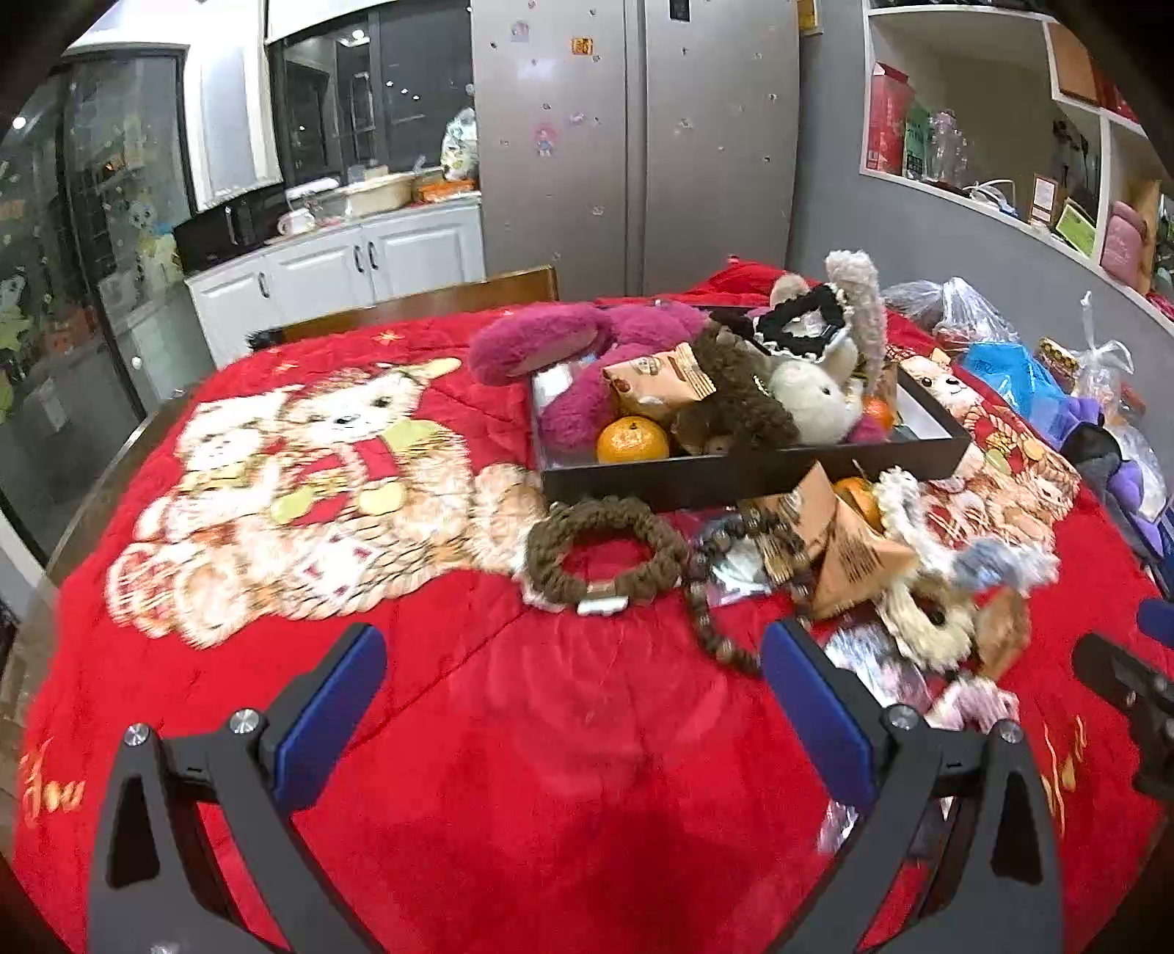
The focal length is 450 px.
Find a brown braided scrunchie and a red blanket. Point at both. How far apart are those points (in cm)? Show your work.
Brown braided scrunchie: pixel (548, 541), depth ≈ 20.4 cm
Red blanket: pixel (564, 783), depth ≈ 14.2 cm
Offset in the image plane ≈ 8.5 cm
Depth offset = 20.4 - 14.2 = 6.2 cm
Total distance = √(offset in the image plane² + depth offset²) = √(8.5² + 6.2²) = 10.5 cm
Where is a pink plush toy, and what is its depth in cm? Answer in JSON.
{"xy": [532, 339], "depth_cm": 25.2}
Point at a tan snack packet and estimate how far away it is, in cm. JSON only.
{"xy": [654, 385], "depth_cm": 23.0}
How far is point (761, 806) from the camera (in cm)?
12.8
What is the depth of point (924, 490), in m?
0.247
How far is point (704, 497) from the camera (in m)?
0.237
